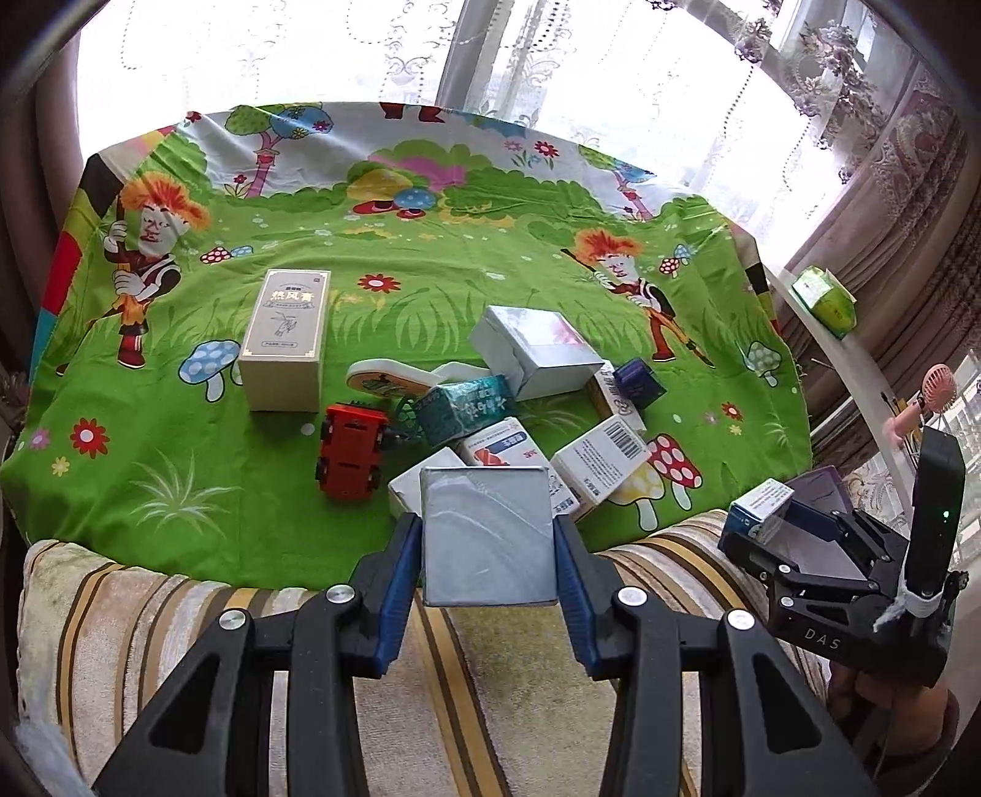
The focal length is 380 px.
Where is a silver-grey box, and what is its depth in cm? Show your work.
Pixel: (488, 533)
Endpoints: (423, 536), (553, 533)
Size in pixels = √((553 − 423)² + (536 − 533)²) = 130 px
True size ≈ 3.8 cm
Distance = focal length × true size / size in pixels = 380 × 3.8 / 130 = 11.1 cm
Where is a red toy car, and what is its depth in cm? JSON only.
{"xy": [353, 451], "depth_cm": 19.4}
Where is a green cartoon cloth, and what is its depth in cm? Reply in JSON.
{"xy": [429, 257], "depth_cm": 38.2}
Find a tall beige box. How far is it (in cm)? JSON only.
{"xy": [284, 339], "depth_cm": 20.2}
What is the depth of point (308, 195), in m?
0.387
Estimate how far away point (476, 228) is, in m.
0.450
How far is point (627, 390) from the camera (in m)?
0.297
